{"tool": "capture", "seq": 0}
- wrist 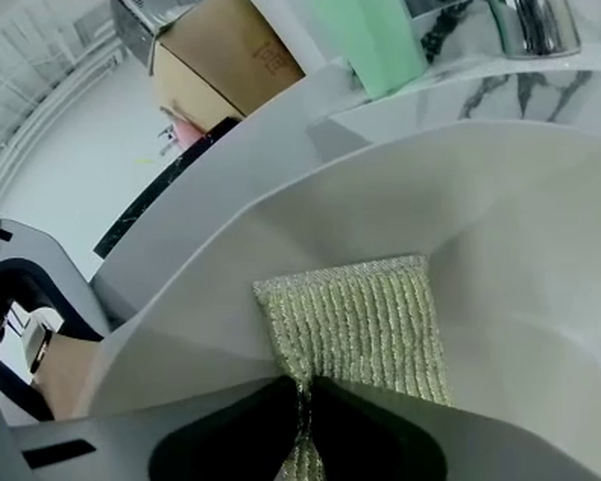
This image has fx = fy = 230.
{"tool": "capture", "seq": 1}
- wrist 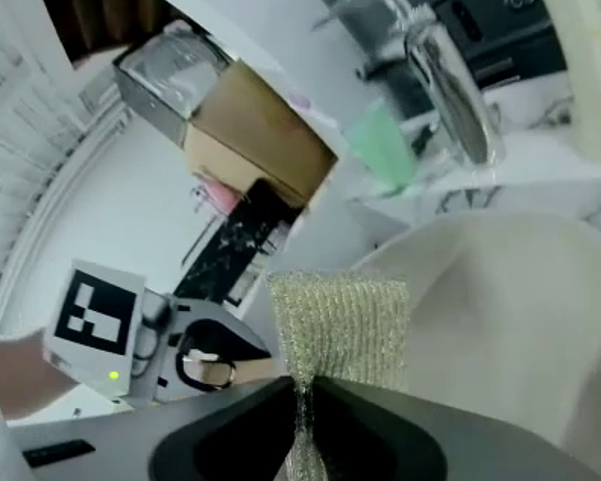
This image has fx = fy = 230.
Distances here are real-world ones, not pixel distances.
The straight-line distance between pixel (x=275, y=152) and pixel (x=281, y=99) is nineteen centimetres.
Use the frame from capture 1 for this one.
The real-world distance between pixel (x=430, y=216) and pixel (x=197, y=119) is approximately sixty-five centimetres.
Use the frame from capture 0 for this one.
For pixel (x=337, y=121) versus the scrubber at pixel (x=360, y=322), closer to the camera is the scrubber at pixel (x=360, y=322).
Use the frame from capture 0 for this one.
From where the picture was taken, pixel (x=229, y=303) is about eleven centimetres away.
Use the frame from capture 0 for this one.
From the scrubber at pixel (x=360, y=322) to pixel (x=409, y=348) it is two centimetres.
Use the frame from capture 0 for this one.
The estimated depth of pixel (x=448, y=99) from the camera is eleven centimetres.
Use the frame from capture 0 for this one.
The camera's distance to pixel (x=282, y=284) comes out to ten centimetres.
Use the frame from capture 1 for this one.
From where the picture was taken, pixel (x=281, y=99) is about seventy-one centimetres away.
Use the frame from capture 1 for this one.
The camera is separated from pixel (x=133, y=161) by two hundred fifty-three centimetres.
